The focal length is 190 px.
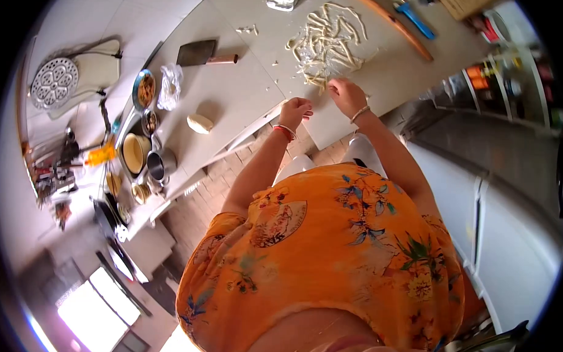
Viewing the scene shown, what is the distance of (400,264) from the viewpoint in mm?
165

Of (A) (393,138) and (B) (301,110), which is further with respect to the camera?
(B) (301,110)

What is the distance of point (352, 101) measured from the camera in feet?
1.240

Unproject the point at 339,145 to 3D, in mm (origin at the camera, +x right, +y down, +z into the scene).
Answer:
(401, -212, 1240)

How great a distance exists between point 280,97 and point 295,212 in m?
0.419

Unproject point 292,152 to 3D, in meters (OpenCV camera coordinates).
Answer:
(0.078, -0.163, 1.304)

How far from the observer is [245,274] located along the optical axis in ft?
0.598

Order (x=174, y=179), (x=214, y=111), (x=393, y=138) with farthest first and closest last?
(x=174, y=179) → (x=214, y=111) → (x=393, y=138)

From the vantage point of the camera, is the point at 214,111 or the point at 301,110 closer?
the point at 301,110

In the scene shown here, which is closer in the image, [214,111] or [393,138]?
[393,138]

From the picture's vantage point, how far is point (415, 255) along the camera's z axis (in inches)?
6.68

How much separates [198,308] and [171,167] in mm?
739

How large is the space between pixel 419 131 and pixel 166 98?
49.91 inches

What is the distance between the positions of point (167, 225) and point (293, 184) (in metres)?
2.785

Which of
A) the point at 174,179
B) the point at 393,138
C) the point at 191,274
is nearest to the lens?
the point at 191,274

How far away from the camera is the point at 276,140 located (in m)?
0.429

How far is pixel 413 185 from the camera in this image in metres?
0.299

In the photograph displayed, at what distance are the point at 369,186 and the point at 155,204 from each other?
107.1cm

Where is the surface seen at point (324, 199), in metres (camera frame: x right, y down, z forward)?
(0.057, 0.031, 0.243)

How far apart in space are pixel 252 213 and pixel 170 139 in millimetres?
672

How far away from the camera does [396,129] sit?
1.091m

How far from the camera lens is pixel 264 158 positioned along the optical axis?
1.404 ft

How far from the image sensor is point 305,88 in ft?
1.668
